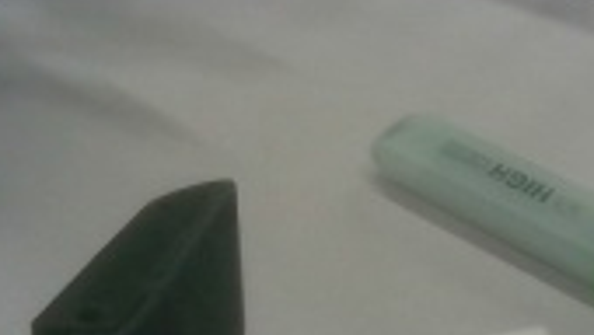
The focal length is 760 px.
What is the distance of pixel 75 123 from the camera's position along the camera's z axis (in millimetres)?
290

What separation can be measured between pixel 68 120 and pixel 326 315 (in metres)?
0.140

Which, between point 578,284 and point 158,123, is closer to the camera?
point 578,284

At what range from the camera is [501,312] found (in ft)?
0.622

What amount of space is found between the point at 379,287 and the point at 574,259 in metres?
0.053

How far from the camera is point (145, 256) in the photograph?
3.20 inches

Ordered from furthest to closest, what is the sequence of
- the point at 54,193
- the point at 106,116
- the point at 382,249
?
the point at 106,116 > the point at 54,193 > the point at 382,249

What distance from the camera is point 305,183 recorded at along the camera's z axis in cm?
24.2

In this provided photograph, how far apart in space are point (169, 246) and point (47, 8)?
0.307m

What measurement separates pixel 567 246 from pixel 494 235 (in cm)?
2.5

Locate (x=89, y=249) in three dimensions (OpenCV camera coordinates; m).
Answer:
(-0.061, 0.025, 0.239)

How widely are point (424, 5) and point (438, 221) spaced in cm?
12.4

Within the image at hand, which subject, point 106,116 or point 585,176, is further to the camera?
point 106,116

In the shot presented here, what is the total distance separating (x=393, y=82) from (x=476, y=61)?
3.2 centimetres

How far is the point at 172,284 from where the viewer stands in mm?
77

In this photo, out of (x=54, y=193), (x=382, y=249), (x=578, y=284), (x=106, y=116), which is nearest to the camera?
(x=578, y=284)

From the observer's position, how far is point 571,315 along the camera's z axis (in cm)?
18.4

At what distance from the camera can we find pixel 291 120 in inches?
10.53

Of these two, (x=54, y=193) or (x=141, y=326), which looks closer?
(x=141, y=326)

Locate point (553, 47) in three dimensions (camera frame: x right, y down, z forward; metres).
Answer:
(0.096, -0.045, 0.272)

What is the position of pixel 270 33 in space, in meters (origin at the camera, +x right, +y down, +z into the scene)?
(-0.009, -0.054, 0.314)

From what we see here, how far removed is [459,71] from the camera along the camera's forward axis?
0.272 meters

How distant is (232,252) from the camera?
9.5 cm
